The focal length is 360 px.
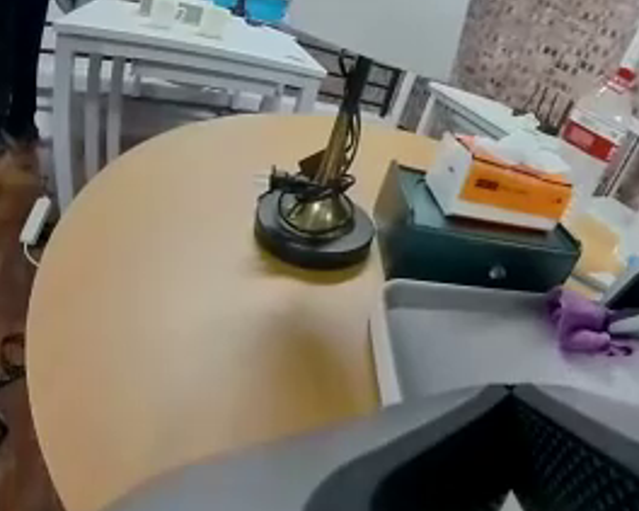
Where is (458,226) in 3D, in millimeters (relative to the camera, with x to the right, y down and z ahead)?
(147, -30, 379)

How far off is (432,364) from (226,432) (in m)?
0.162

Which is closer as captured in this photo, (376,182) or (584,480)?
(584,480)

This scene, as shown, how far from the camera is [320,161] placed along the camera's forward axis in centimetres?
40.5

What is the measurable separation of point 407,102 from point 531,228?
298.3 cm

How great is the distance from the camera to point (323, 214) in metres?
0.402

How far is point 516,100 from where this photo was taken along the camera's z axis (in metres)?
2.067

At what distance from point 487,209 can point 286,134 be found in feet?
1.330

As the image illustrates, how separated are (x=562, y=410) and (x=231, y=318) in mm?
284

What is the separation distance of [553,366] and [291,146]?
51.0 centimetres

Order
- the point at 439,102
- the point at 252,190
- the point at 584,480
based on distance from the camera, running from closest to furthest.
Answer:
1. the point at 584,480
2. the point at 252,190
3. the point at 439,102

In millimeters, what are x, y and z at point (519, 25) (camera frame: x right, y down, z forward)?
(1242, -1627, 1969)

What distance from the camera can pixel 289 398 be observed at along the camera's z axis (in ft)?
0.916

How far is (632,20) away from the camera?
47.90 inches

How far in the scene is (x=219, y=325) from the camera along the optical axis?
1.052 feet

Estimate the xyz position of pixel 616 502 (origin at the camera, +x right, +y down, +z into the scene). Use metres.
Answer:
(0.053, 0.055, 0.052)

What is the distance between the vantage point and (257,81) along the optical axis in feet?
3.798

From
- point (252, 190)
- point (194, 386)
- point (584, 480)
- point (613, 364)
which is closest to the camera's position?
point (584, 480)

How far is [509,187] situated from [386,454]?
0.366m

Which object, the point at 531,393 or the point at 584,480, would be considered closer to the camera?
the point at 584,480

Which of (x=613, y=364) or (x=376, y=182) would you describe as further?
(x=376, y=182)

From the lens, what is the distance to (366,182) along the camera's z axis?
57.3 centimetres

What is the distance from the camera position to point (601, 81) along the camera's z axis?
146.8 centimetres
